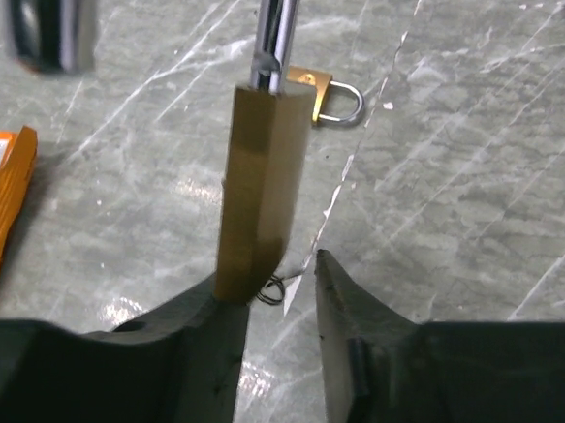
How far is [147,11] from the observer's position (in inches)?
12.05

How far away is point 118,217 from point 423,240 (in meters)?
0.201

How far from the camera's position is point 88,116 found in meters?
0.288

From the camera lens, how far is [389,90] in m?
0.257

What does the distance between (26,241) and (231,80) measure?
182 millimetres

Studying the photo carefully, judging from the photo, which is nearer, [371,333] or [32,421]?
[32,421]

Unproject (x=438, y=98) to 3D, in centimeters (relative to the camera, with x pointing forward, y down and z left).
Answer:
(25.0, -7.6, -10.4)

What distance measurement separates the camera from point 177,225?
10.02 inches

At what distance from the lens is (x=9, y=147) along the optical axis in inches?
9.94

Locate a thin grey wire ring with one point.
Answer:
(271, 290)

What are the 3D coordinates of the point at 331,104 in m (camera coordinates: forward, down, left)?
(0.260, -0.074, -0.034)

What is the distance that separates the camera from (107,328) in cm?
24.4

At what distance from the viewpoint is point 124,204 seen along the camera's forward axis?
0.265 metres

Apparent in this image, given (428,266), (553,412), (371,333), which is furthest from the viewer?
(428,266)

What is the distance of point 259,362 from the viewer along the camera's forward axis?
0.736ft

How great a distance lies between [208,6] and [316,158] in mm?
156

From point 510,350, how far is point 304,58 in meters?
0.271

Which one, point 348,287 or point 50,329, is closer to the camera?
point 50,329
